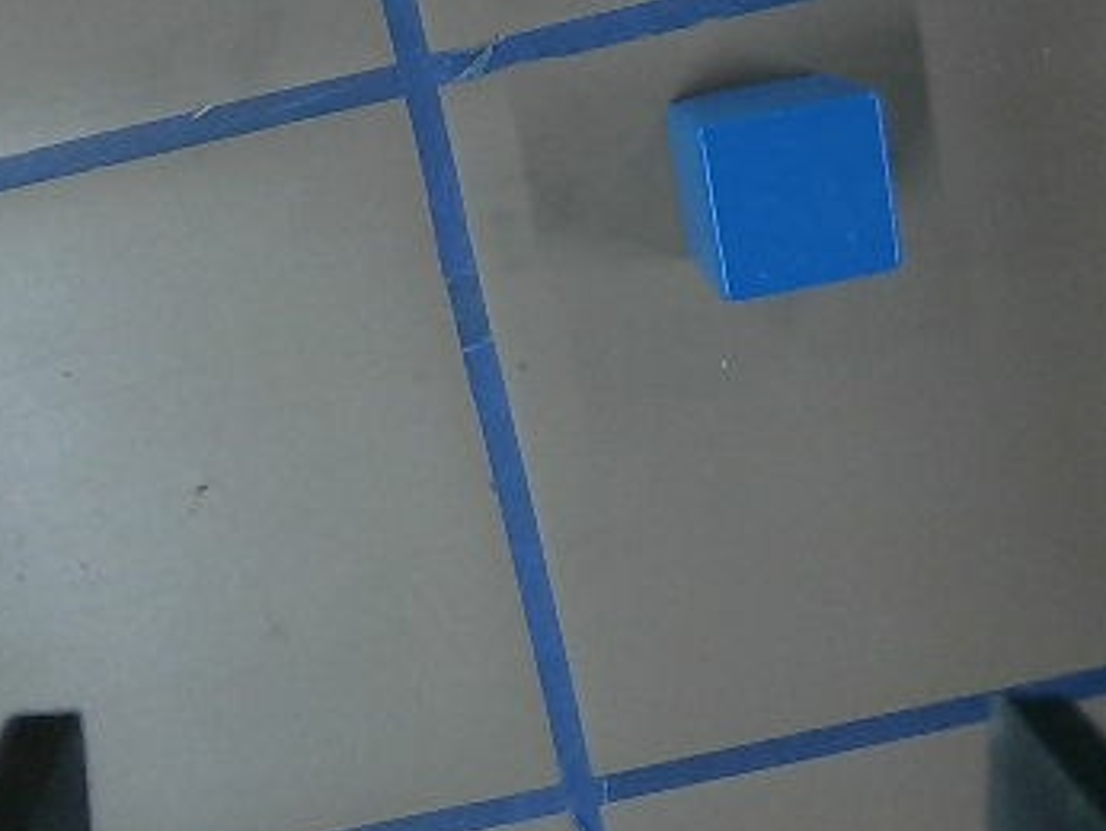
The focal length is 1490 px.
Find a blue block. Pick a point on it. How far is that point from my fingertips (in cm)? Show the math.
Where the fingertips would meet: pixel (528, 736), depth ≈ 16.0 cm
Blue block: pixel (784, 177), depth ≈ 39.0 cm
Ahead = object depth − fingertip depth = 39.0 − 16.0 = 23.0 cm
Right of the fingertips ≈ 8.4 cm
Down from the fingertips ≈ -6.4 cm
Straight-line distance = √(ahead² + right² + down²) = √(23.0² + 8.4² + (-6.4)²) = 25.3 cm
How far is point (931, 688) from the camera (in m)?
0.474
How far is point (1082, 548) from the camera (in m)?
0.465
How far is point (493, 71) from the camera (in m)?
0.436
